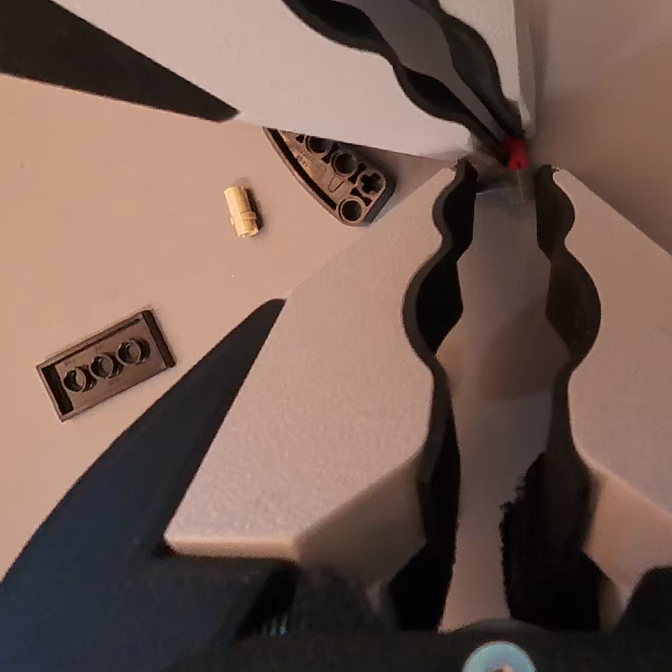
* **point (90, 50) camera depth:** 9.2 cm
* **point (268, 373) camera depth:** 8.8 cm
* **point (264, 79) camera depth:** 10.2 cm
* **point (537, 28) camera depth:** 13.8 cm
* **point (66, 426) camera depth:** 19.4 cm
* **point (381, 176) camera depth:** 15.0 cm
